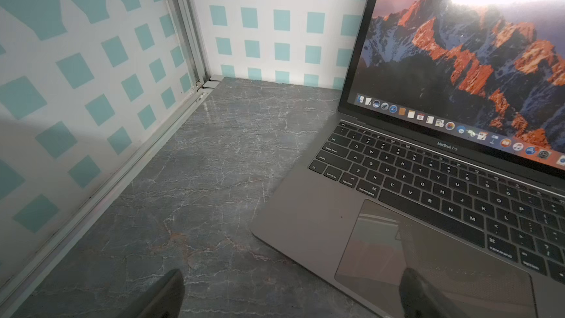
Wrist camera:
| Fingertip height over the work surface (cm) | 8.9 |
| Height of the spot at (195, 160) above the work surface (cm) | 0.0 |
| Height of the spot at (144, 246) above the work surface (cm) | 0.0 |
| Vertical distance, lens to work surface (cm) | 19.1 |
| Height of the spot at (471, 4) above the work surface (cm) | 14.2 |
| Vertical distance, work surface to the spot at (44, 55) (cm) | 10.5 |
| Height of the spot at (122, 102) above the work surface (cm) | 2.6 |
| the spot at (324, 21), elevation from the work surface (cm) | 9.0 |
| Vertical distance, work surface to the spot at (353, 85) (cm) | 4.7 |
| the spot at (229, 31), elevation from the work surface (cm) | 6.6 |
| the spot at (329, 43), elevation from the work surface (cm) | 5.9 |
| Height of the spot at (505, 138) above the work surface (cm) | 3.5 |
